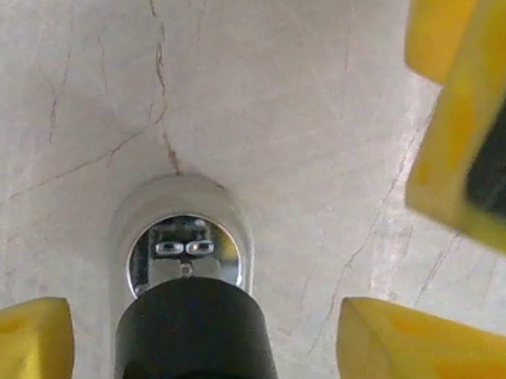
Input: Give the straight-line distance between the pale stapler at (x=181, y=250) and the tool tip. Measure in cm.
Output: 4
